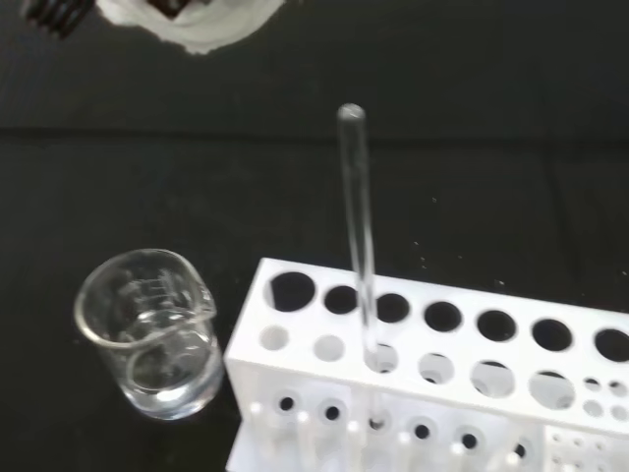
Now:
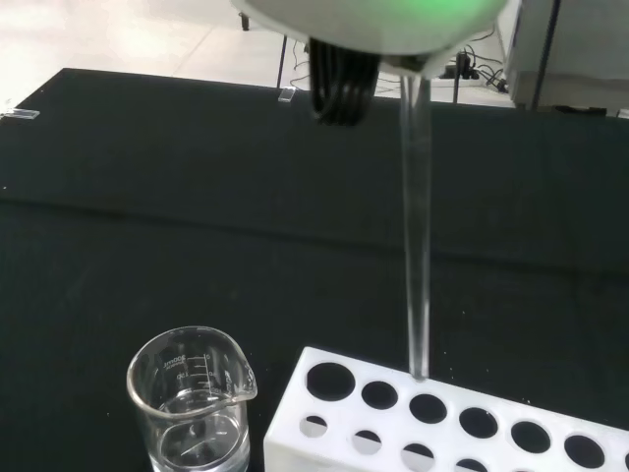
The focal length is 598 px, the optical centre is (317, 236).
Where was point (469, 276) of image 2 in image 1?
[436, 161]
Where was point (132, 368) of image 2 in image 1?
[79, 303]
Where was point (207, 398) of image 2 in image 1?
[171, 318]
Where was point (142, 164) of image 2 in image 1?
[81, 73]
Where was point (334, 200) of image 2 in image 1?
[291, 93]
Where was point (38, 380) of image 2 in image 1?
out of view
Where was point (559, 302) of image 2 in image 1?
[530, 178]
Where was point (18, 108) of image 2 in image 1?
out of view
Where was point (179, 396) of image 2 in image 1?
[140, 319]
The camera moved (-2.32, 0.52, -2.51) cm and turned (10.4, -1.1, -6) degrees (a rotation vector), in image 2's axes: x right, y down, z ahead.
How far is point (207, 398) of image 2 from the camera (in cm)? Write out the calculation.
In image 1: (171, 318)
Lens distortion: small
Without the rotation = (171, 318) rotated by (-10.4, 1.1, 6) degrees = (164, 416)
Disparity in x = 164 - 207 = -43 px
Pixels from centre = 164 - 317 = -153 px
Depth = (focal length * move right - pixels from centre * move ahead) / disparity = (598 * (-2.32) - (-153) * (-2.51)) / (-43) = (-1387.36 - 384.03) / (-43) = -1771.39 / (-43) = 41.2 cm
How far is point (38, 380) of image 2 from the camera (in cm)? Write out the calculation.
In image 1: out of view, so can't triangulate
Depth ≈ 46.3 cm
